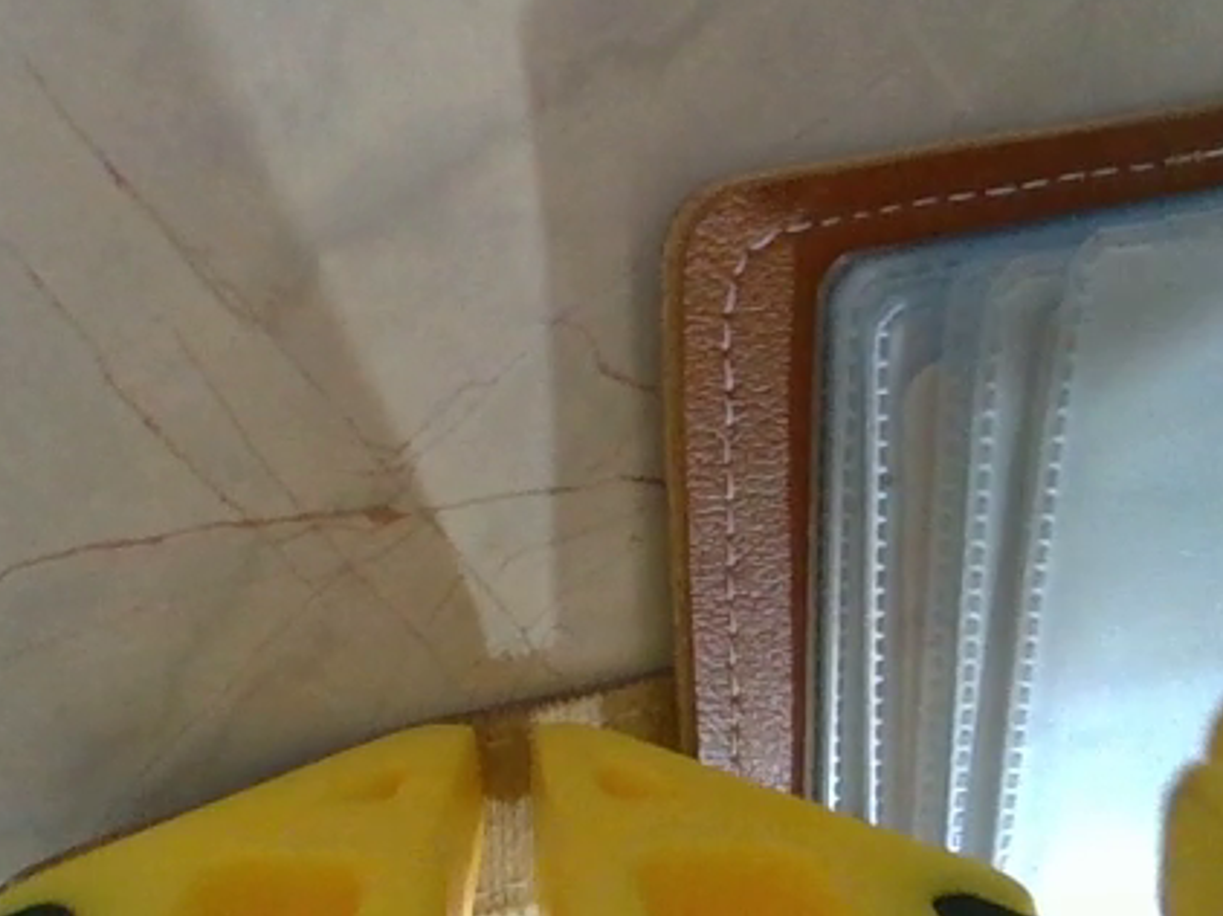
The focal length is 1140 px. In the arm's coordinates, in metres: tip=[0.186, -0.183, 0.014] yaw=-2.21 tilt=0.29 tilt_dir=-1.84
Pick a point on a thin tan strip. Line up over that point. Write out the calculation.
Thin tan strip: pixel (505, 766)
Where the gripper would land: (495, 777)
Gap right in the image: about 0.000 m
Gap up in the image: about 0.001 m
Image right, in the arm's axes = (cos(yaw), sin(yaw)) = (cos(-2.21), sin(-2.21)) = (-0.597, -0.803)
Image up, in the arm's axes = (-sin(yaw), cos(yaw)) = (0.803, -0.597)
Move = gap right * image right + gap up * image up = 0.000 * (-0.597, -0.803) + 0.001 * (0.803, -0.597) = (0.001, -0.001) m
Target = tip + move = (0.186, -0.183) + (0.001, -0.001) = (0.187, -0.184) m
Distance to move = sqrt(0.001^2 + (-0.001)^2) = 0.001 m
Lined up already (within 0.02 m)? 0.001 < 0.02, so yes
